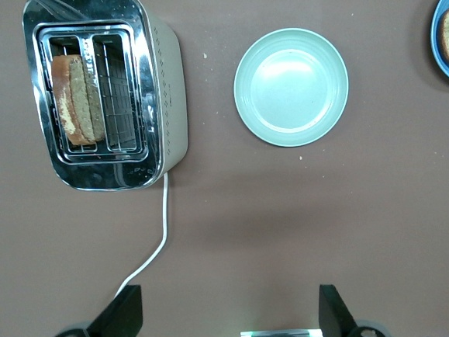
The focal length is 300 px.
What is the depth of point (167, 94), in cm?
41.3
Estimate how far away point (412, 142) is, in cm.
56.5
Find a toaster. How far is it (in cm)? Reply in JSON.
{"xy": [129, 53], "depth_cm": 35.8}
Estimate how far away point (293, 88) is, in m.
0.535
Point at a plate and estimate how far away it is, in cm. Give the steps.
Location: (291, 76)
Edge pixels: (249, 129), (332, 46)
Span in pixels = √((332 − 249)² + (129 − 46)²) = 117 px
Real span ≈ 19.8 cm
Distance = focal length × real span / span in pixels = 300 × 19.8 / 117 = 50.8 cm
